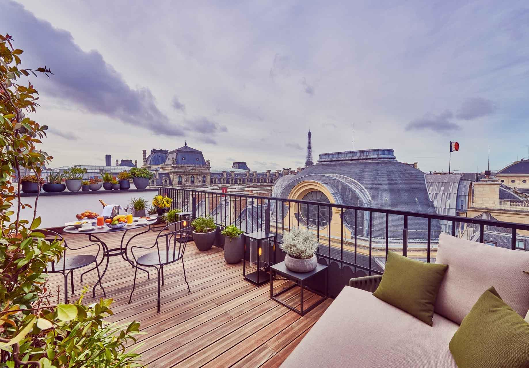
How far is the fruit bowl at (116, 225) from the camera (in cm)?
282.2
